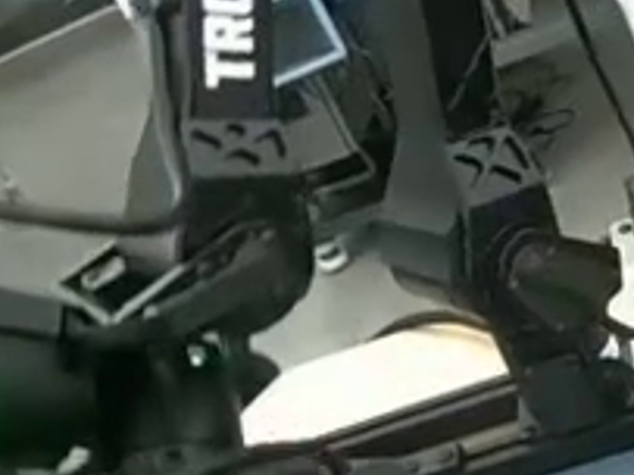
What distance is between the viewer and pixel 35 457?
34.4cm

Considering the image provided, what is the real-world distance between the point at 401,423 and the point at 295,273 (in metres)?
0.244

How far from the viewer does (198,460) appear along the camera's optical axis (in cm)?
32.6

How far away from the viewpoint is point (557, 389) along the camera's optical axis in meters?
0.482

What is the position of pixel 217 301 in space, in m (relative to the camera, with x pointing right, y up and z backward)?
(-0.030, -0.021, -0.332)

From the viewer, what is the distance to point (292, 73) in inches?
97.73

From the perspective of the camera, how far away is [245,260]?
33.3 cm

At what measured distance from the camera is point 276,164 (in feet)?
1.148

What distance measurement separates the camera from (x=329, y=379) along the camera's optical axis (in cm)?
65.0

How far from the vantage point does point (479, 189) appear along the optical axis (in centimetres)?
43.0

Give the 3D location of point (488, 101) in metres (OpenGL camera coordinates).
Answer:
(0.076, 0.059, -0.438)

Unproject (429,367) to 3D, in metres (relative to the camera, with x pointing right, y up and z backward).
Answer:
(0.069, -0.078, -0.604)

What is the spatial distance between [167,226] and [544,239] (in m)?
0.174

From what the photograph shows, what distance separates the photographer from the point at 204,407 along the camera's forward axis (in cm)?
33.4
